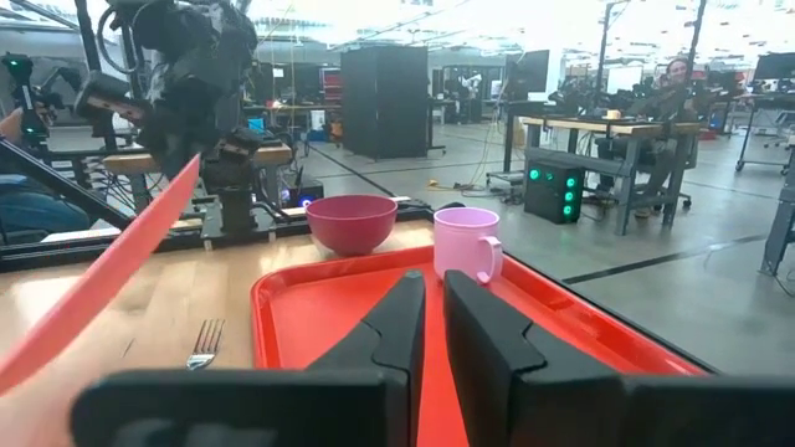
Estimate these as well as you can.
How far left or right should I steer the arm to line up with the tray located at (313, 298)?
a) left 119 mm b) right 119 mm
a
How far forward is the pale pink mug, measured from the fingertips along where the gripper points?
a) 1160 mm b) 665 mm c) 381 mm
c
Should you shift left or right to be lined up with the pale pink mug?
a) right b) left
a
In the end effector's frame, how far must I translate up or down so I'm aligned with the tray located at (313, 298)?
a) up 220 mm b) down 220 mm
b
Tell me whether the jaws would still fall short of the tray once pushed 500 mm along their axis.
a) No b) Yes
a
